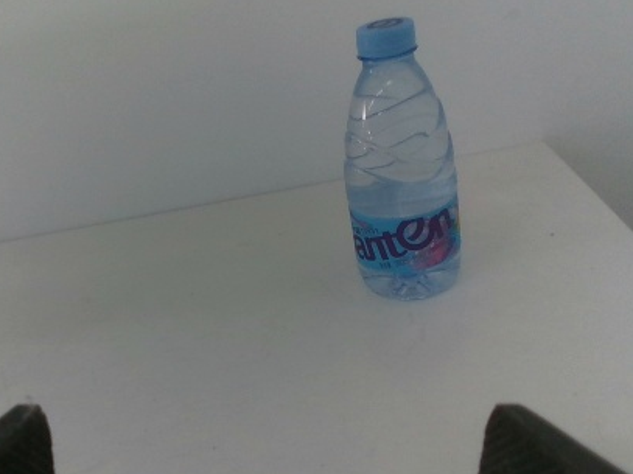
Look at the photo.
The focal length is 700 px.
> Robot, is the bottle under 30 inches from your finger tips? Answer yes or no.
Yes.
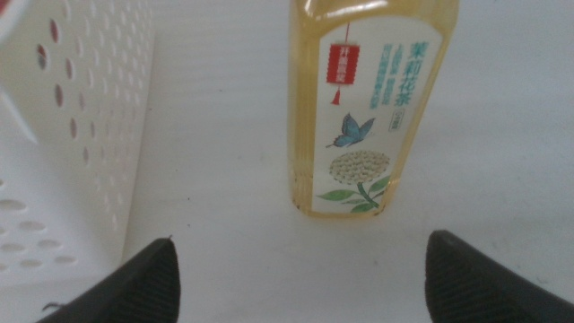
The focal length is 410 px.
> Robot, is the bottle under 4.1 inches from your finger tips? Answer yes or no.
Yes.
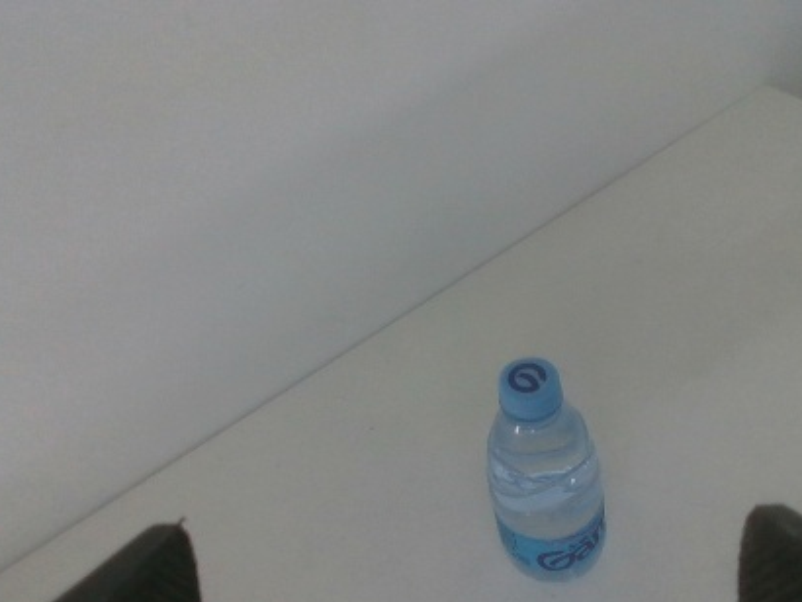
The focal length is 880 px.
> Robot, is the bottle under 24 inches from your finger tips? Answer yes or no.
Yes.
